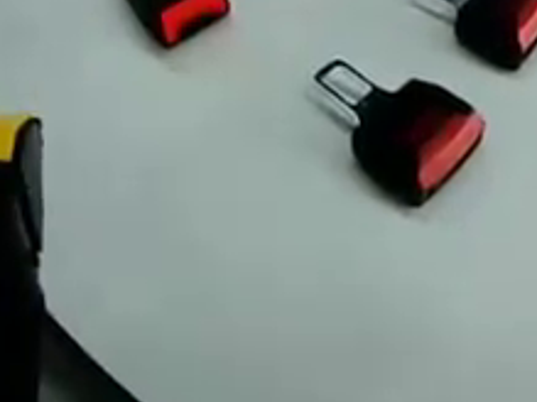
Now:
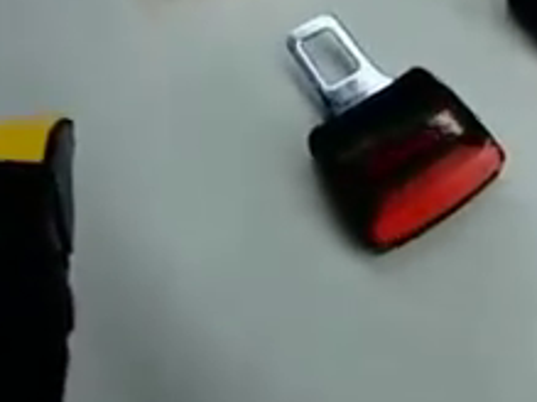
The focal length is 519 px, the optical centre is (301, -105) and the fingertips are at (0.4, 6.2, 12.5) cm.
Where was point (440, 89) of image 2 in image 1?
[435, 89]
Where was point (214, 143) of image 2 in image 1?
[269, 158]
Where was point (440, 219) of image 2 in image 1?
[452, 173]
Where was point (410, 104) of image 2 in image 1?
[418, 96]
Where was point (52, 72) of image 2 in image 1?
[109, 132]
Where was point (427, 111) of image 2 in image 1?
[431, 99]
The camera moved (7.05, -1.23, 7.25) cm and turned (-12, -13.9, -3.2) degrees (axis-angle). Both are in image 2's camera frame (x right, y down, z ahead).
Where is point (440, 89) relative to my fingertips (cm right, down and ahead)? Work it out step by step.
Match in image 1: (435, 89)
Lens distortion: large, but it mostly cancels out here
Corrected for the turn = (435, 89) rotated by (12, 13.9, 3.2) degrees = (560, -5)
Disparity in x = 560 − 440 = 120 px
Pixels from centre = 560 − 301 = 259 px
Depth = (focal length × move right − pixels from centre × move ahead) / disparity = (519 × 7.05 − 259 × 7.25) / 120 = (3658.95 − 1877.75) / 120 = 1781.2 / 120 = 14.8 cm
Right of the camera ≈ 4.3 cm
Down from the camera ≈ 6.0 cm
From the fingertips = (right, down, depth) − fingertips = (4.3, 6.0, 14.8) − (0.4, 6.2, 12.5) = (3.9, -0.2, 2.3) cm
Would the fingertips close on that exact spot? no
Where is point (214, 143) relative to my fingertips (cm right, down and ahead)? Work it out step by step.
Match in image 1: (269, 158)
Lens distortion: large, but it mostly cancels out here
Corrected for the turn = (269, 158) rotated by (12, 13.9, 3.2) degrees = (383, 36)
Disparity in x = 383 − 214 = 169 px
Pixels from centre = 383 − 301 = 82 px
Depth = (focal length × move right − pixels from centre × move ahead) / disparity = (519 × 7.05 − 82 × 7.25) / 169 = (3658.95 − 594.5) / 169 = 3064.45 / 169 = 18.1 cm
Right of the camera ≈ -3.3 cm
Down from the camera ≈ 9.5 cm
From the fingertips = (right, down, depth) − fingertips = (-3.3, 9.5, 18.1) − (0.4, 6.2, 12.5) = (-3.7, 3.3, 5.6) cm
Would the fingertips close on that exact spot? no
